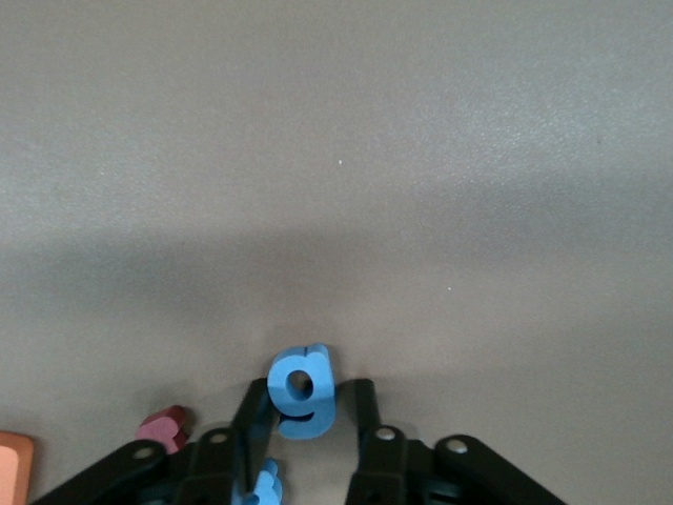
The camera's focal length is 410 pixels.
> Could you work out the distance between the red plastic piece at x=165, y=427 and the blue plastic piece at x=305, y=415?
2.1 inches
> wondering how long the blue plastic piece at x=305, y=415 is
1.4 inches
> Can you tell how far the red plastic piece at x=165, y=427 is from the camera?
6.0 inches
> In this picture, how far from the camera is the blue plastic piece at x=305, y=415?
6.1 inches
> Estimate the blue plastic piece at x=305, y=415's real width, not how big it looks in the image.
0.9 inches
